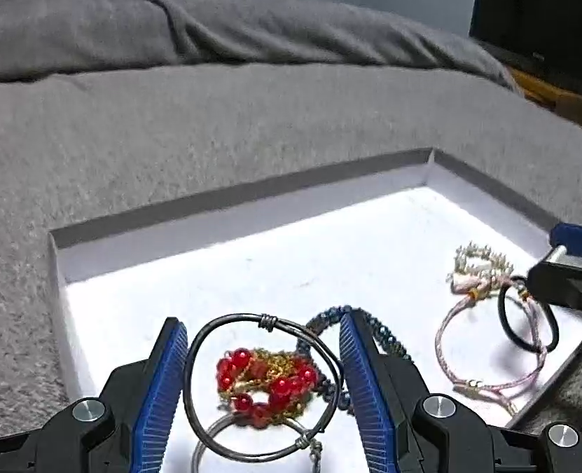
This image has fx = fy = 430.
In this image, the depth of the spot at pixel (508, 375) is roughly 19 centimetres.
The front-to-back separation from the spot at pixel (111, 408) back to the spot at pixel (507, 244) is 21 centimetres.
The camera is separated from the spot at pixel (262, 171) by 34 centimetres.
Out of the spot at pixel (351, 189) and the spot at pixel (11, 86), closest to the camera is the spot at pixel (351, 189).
